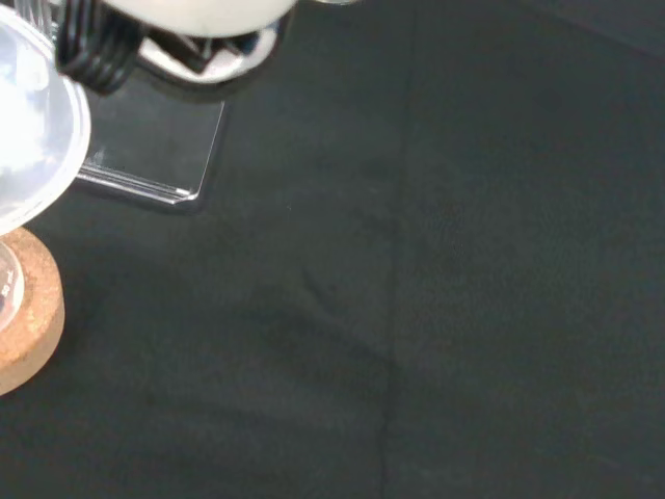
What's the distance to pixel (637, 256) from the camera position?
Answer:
about 0.455 m
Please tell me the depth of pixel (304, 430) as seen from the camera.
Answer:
about 0.316 m
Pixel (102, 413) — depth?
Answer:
about 0.291 m
